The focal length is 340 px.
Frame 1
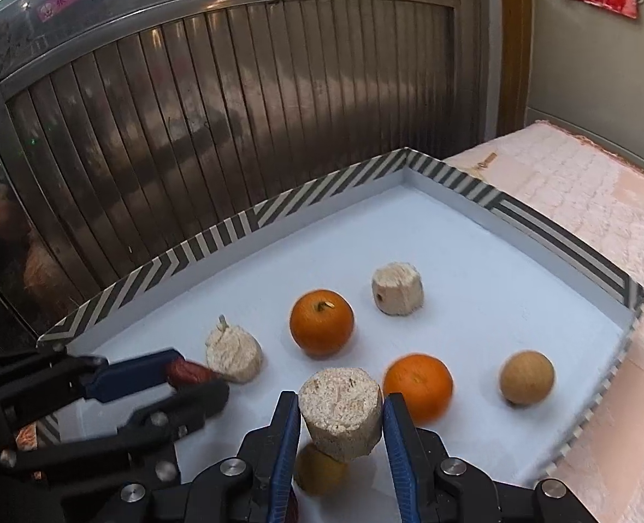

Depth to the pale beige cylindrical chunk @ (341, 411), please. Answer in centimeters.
Approx. 10.5 centimetres.
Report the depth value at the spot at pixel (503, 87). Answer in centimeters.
Approx. 53.7 centimetres.
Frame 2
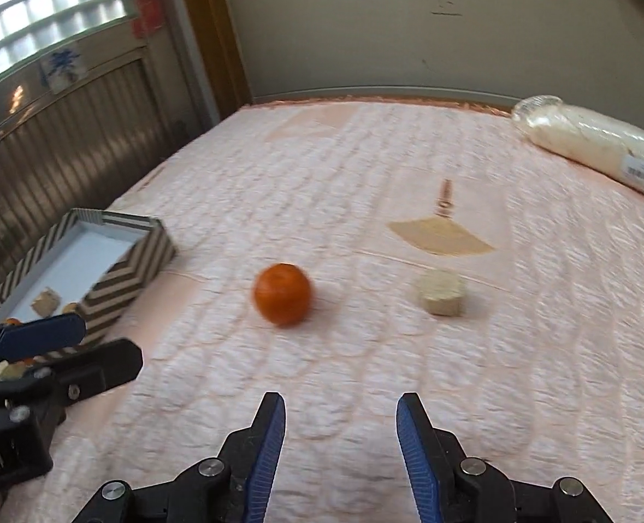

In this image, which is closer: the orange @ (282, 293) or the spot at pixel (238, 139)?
The orange @ (282, 293).
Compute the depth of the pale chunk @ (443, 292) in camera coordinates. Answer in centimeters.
Approx. 16.8 centimetres.
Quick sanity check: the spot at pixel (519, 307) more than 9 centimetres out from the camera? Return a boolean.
True
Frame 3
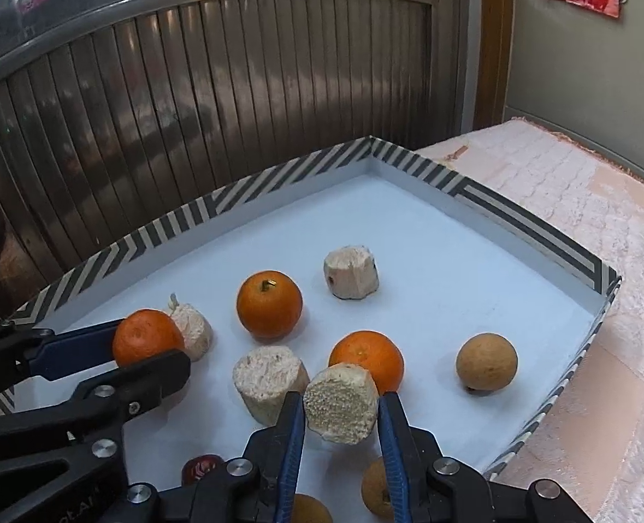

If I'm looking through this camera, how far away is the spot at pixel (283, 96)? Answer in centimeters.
Approx. 37.1 centimetres.
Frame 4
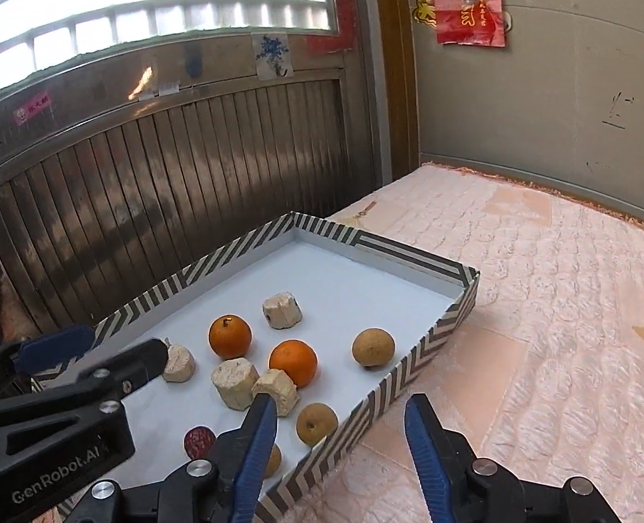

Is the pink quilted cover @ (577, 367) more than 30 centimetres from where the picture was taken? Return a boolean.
False
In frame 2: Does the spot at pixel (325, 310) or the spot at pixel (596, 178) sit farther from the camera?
The spot at pixel (596, 178).
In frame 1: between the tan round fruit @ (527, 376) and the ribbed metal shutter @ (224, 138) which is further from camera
The ribbed metal shutter.
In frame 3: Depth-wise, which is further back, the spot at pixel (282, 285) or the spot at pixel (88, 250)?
The spot at pixel (88, 250).
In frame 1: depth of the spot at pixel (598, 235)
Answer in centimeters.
Approx. 22.6 centimetres.
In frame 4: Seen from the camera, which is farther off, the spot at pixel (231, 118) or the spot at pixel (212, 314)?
The spot at pixel (231, 118).
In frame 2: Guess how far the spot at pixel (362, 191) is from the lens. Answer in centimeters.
Approx. 28.4 centimetres.
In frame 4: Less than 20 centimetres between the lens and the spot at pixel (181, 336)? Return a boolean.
False
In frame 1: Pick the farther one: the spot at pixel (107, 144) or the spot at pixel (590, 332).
The spot at pixel (107, 144).
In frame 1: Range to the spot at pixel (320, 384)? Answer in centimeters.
Approx. 11.6 centimetres.
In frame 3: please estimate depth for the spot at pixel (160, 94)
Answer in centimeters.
Approx. 27.7 centimetres.
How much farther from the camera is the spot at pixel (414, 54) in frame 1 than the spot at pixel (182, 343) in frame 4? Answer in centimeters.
16.0 centimetres.
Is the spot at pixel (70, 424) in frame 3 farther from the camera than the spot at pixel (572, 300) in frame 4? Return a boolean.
False
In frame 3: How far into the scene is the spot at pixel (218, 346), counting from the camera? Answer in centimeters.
Approx. 16.5 centimetres.
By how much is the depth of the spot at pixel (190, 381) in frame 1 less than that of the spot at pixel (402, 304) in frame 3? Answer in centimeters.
3.3 centimetres.
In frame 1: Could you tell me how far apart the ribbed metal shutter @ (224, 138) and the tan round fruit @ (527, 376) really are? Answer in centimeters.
Approx. 33.7 centimetres.
